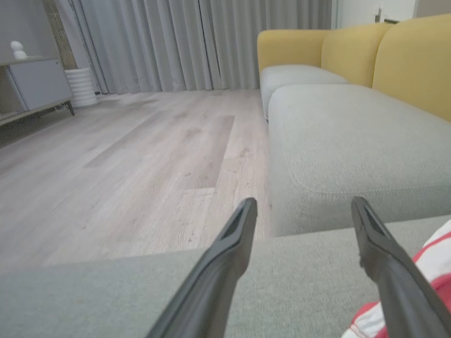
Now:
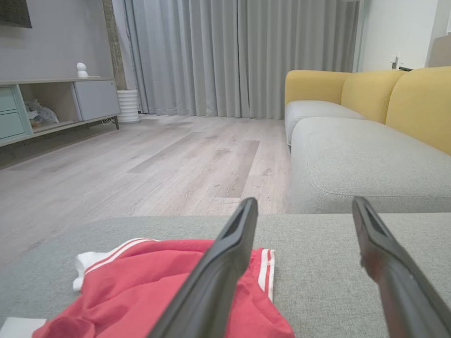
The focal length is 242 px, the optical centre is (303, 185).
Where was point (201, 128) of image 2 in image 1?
[168, 106]
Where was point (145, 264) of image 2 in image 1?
out of view
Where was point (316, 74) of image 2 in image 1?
[291, 34]
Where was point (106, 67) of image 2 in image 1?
[49, 44]
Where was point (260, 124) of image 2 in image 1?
[234, 95]
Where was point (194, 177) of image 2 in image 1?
[161, 166]
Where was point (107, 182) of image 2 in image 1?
[59, 182]
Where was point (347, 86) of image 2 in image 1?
[326, 45]
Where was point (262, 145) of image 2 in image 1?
[237, 120]
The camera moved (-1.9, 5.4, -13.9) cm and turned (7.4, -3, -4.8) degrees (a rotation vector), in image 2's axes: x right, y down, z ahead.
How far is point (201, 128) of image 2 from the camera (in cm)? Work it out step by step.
Match in image 1: (168, 106)
Lens distortion: small
With the camera's turn undone = (168, 106) rotated by (-7.4, 3, 4.8) degrees = (194, 131)
Shift in x = 194 - 201 = -7 px, too small to triangulate
Depth by eye ≈ 260.1 cm
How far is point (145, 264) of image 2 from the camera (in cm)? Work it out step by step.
Match in image 1: out of view, so can't triangulate
Depth by eye ≈ 19.4 cm
